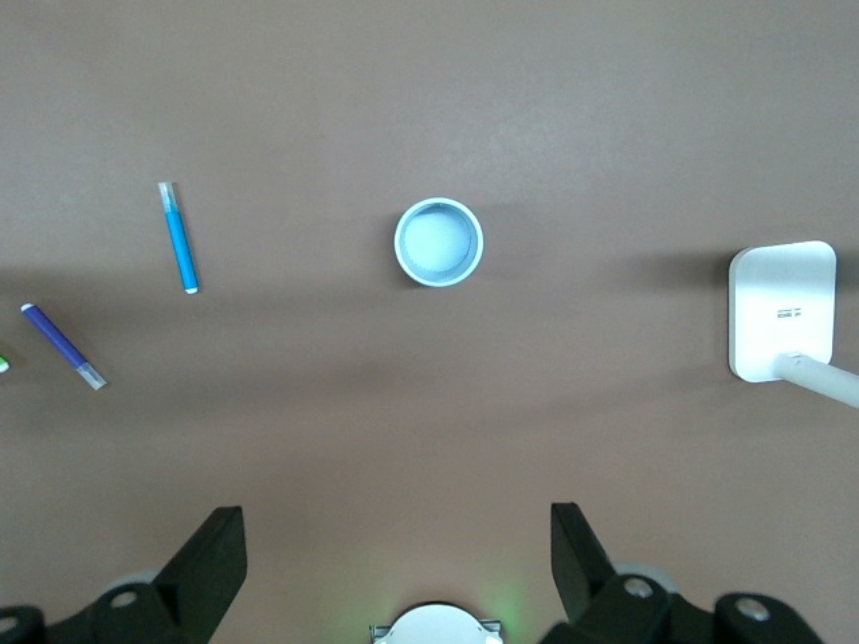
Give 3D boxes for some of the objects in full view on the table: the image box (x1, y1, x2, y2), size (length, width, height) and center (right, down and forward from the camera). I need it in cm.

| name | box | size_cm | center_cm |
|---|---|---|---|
| light blue round bowl | [395, 197, 483, 287] | [9.3, 9.2, 6.4] | [1.0, -9.2, 59.1] |

